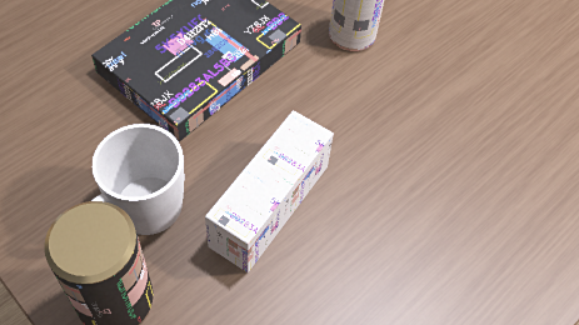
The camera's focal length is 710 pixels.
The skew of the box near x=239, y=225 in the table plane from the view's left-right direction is 57°.
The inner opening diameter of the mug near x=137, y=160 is 2.8in.
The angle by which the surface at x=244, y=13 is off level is 0°.
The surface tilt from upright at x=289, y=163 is 90°.
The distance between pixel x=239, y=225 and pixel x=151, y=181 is 5.1in.
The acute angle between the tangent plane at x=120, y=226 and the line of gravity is 89°.
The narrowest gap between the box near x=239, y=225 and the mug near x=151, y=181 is 1.4in.
